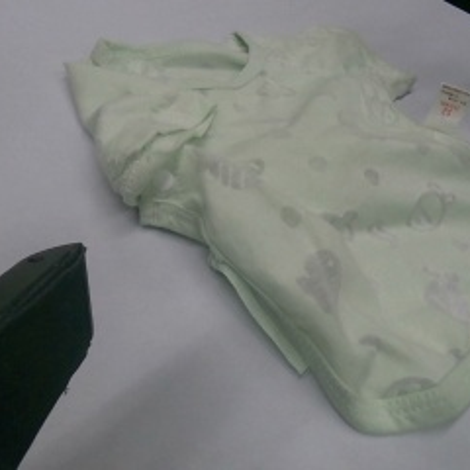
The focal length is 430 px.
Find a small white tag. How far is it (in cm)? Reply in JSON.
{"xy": [447, 112], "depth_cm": 25.9}
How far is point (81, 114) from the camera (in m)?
0.213
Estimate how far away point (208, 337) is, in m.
0.151
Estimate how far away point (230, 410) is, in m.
0.136
